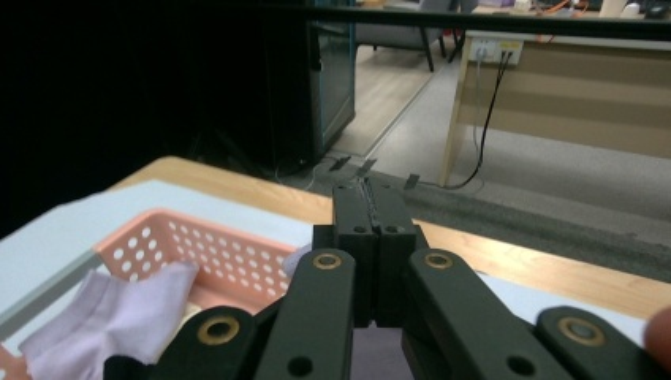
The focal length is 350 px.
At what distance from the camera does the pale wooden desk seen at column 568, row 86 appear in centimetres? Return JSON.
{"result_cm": 116.7}

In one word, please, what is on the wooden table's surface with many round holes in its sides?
Basket

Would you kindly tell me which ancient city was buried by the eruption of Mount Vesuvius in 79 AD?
The Roman city of Pompeii was buried by the eruption of Mount Vesuvius.

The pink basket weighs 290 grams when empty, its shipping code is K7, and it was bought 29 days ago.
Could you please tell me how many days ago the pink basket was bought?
29 days ago

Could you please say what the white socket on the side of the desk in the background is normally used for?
Supplying electrical power

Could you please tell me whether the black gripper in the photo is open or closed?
It looks closed

